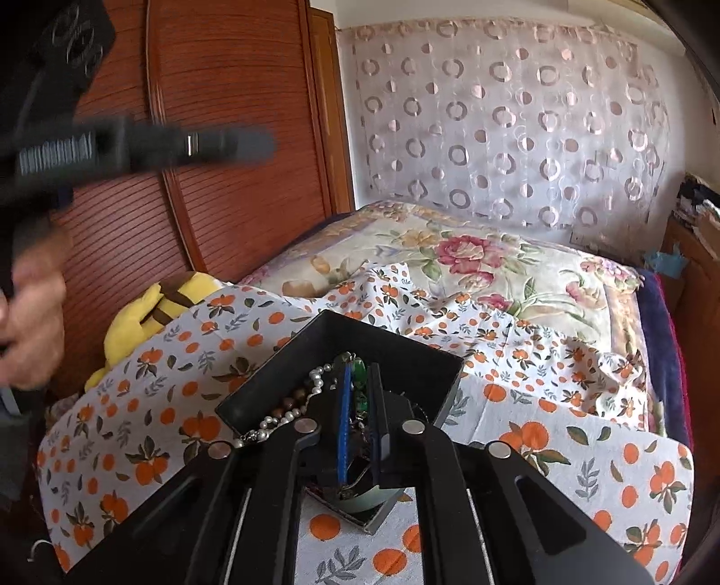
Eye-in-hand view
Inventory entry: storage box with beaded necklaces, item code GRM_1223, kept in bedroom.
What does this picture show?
A black gripper reaches into a dark open box of beaded jewelry on a fruit-patterned cloth, with a flowered bed, a curtain and a wardrobe behind it.
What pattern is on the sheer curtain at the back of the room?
Rings and circles
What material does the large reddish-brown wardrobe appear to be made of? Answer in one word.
Wood
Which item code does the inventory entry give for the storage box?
The item code for the storage box is GRM_1223.
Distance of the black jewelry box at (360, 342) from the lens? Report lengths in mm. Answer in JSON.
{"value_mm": 228}
